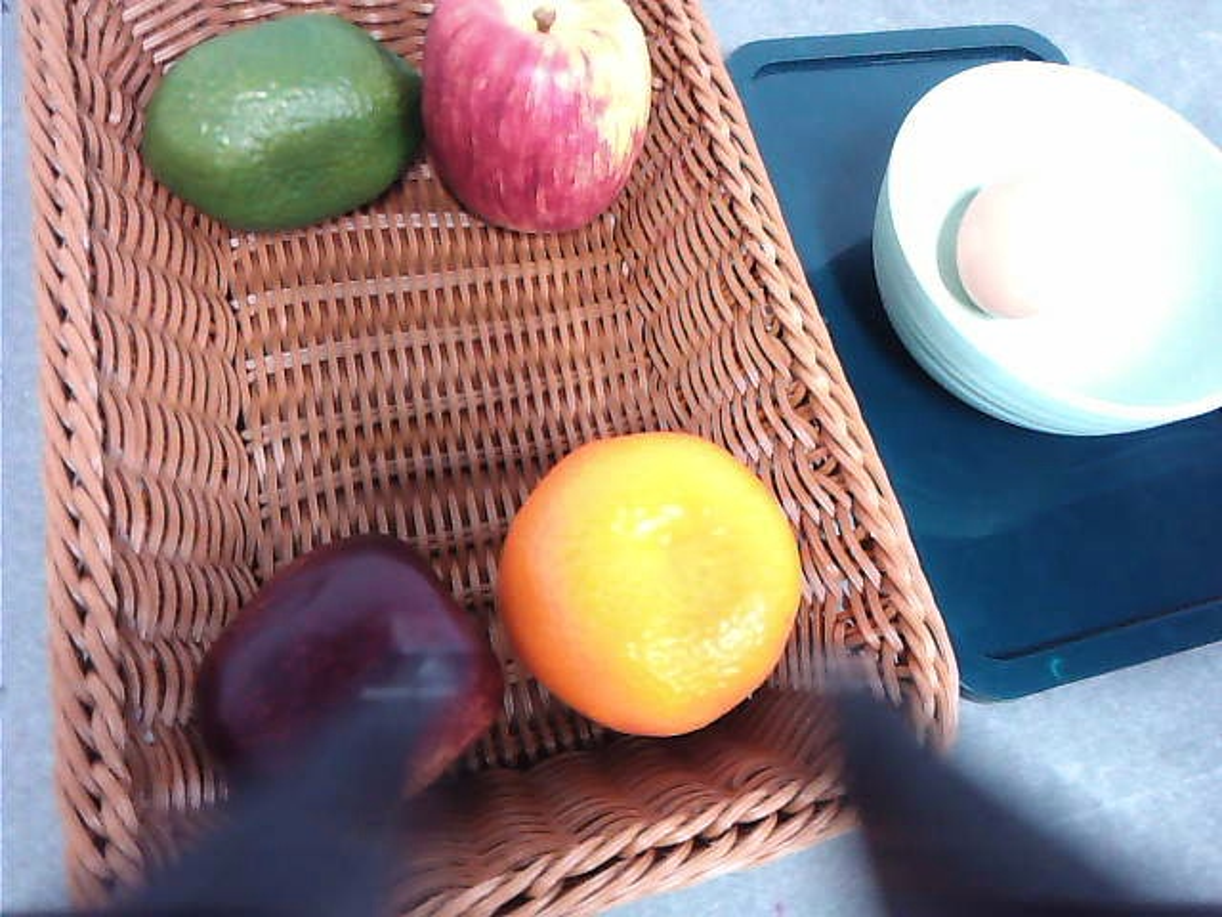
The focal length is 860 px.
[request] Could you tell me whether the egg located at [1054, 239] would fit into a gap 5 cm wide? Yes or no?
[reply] No
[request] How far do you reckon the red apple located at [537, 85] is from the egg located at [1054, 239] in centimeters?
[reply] 21.1 cm
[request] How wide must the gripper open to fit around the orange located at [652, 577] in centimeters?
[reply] 7.2 cm
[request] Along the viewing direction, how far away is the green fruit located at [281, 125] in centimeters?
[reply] 24.6 cm
